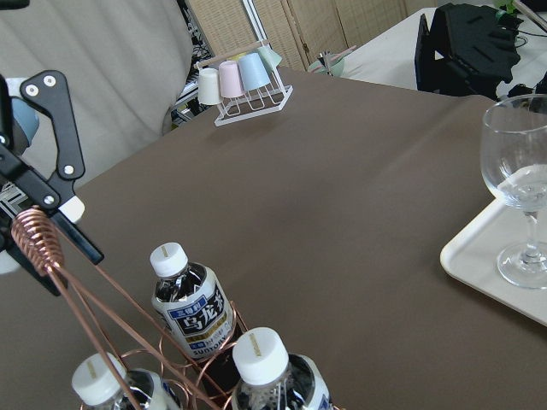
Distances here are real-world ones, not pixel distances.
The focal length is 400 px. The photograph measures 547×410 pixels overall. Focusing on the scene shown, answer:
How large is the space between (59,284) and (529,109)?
0.396 m

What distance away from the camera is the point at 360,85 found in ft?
3.304

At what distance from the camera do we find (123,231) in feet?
2.951

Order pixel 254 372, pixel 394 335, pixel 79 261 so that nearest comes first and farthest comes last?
pixel 254 372 < pixel 394 335 < pixel 79 261

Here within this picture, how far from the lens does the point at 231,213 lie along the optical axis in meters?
0.776

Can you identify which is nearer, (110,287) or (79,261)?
(110,287)

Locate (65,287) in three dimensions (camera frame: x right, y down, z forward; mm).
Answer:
(-112, 45, 212)

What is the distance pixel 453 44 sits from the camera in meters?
0.843

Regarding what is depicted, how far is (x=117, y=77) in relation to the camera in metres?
1.691

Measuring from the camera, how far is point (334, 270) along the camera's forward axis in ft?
1.805

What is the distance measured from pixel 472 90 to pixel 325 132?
1.021ft

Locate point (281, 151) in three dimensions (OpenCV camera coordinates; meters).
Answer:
(0.016, -0.118, 0.896)

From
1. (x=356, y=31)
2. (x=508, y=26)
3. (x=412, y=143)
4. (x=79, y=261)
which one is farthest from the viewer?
(x=356, y=31)

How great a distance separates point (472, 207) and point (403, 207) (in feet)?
0.306

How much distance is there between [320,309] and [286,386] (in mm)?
264

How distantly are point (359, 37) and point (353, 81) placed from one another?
52.28 inches

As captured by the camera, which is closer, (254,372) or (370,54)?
(254,372)

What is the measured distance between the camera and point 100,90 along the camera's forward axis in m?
1.652

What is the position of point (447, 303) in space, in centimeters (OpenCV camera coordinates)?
(19.4, 11.2, 44.3)

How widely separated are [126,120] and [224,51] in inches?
21.64

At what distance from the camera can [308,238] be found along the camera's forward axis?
2.047 feet

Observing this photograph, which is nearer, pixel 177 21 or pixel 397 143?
pixel 397 143

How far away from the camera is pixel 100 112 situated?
1.675 m
